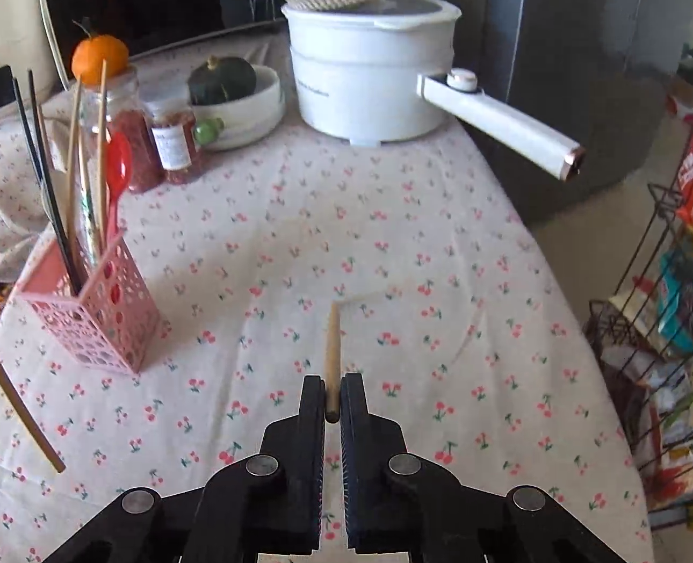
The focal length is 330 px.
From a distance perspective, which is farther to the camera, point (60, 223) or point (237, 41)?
point (237, 41)

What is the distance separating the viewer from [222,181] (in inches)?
18.44

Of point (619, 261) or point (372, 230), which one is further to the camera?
point (619, 261)

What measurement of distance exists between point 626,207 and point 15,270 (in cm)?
157.9

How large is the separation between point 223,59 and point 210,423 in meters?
0.470

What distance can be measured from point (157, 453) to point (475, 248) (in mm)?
344

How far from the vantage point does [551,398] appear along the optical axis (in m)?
0.271

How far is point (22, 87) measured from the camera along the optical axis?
467mm

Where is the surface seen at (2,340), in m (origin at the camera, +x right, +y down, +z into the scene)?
(-0.370, 0.065, 0.305)

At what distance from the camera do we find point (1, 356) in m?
0.291

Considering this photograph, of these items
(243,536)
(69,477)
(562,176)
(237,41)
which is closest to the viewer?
(243,536)

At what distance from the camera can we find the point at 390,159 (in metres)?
0.495

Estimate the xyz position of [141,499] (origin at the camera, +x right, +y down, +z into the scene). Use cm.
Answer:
(-4.2, 4.5, 6.4)

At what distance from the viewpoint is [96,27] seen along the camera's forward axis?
441 millimetres

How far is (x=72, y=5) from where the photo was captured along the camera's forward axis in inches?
15.31

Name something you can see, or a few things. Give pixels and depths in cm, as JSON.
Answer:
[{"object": "white electric pot", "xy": [369, 73], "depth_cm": 42.5}, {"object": "squash", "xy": [223, 81], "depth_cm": 46.5}, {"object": "pink perforated utensil holder", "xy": [89, 310], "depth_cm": 23.2}]

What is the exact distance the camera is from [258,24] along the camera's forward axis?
583mm

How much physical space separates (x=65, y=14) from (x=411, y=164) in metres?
0.588
